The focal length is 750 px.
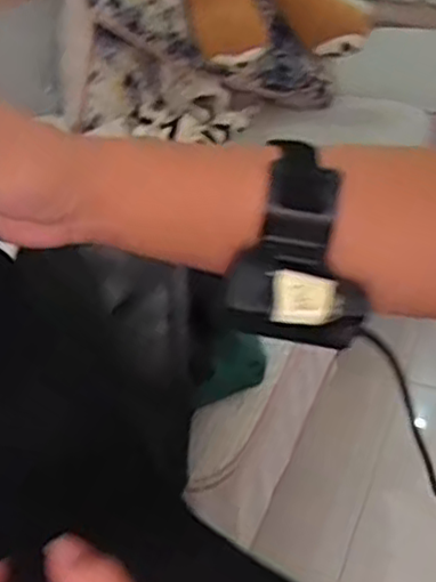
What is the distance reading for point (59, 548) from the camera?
33.1cm

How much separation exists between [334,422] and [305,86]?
76.7 cm

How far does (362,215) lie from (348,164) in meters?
0.027

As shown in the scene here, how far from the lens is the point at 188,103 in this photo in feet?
4.742

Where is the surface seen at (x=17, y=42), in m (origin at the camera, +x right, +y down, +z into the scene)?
(-0.377, -0.467, 1.403)

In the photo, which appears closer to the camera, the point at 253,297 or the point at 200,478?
the point at 253,297

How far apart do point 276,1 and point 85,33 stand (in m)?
0.382

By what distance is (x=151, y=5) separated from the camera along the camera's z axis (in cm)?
127.1

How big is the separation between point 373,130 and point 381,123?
2.1cm

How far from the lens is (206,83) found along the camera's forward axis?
4.643 feet

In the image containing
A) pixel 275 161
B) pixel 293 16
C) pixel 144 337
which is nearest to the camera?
pixel 275 161

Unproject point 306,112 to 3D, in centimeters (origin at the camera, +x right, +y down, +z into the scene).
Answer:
(18.0, -36.3, 150.6)

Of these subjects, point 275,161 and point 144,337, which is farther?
point 144,337

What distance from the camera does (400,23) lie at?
77.77 inches

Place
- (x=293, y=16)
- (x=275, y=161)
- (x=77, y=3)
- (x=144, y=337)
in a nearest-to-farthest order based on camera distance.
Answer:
(x=275, y=161)
(x=144, y=337)
(x=77, y=3)
(x=293, y=16)

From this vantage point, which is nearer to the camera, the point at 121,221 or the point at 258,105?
the point at 121,221

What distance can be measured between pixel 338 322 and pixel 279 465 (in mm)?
638

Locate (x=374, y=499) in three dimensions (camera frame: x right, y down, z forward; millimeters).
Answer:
(206, 272, 999)

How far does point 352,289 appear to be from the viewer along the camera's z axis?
0.369m

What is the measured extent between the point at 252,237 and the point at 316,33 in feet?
3.931

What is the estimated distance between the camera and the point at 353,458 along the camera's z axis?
3.326ft

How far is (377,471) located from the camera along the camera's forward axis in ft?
3.320

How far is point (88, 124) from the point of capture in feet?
4.492
